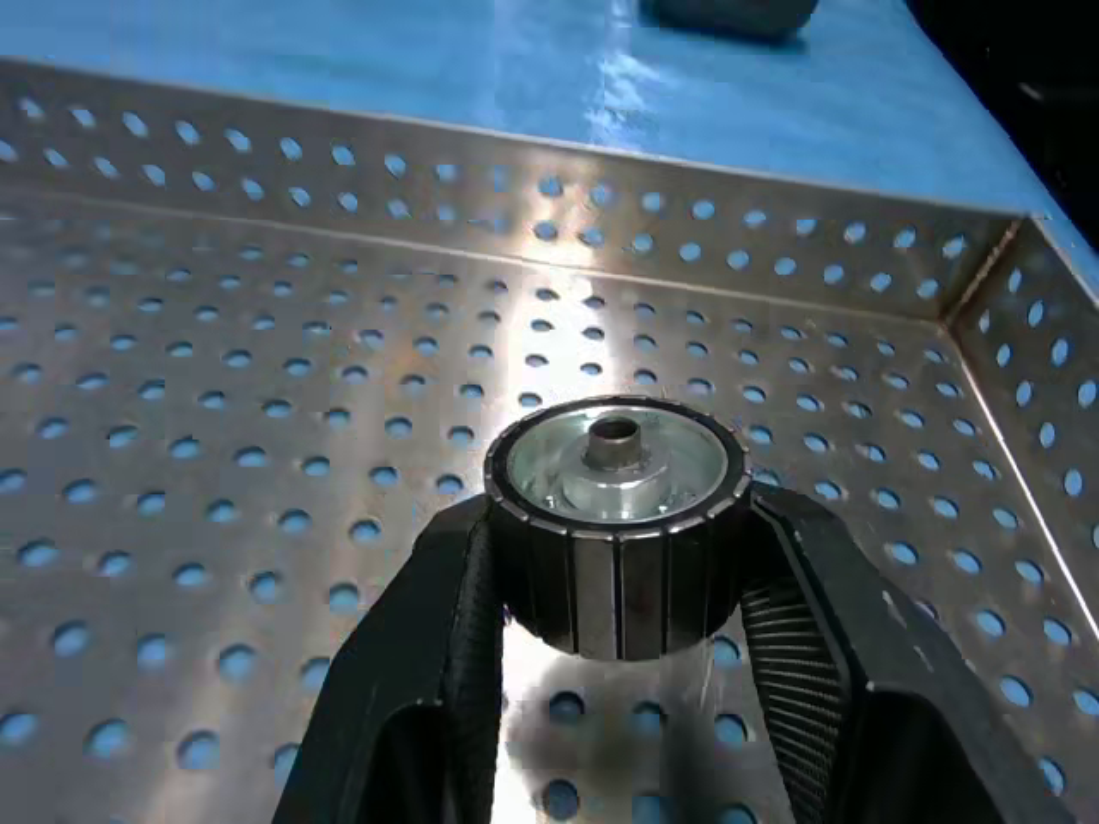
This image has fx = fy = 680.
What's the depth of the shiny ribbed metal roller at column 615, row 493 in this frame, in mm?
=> 84 mm
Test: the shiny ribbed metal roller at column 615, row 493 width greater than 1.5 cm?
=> yes
